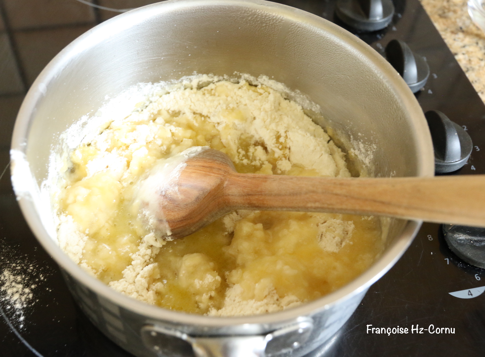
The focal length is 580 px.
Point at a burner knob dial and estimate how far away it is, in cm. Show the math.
Location: (448, 142)
Edges: (436, 110), (457, 169)
Apparent size = √((457 − 436)² + (169 − 110)²) = 63 px
Real size ≈ 3.6 cm
Depth = focal length × real size / apparent size = 580 × 3.6 / 63 = 33.1 cm
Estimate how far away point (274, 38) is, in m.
0.34
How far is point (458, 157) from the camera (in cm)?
33.3
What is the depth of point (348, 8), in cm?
39.8
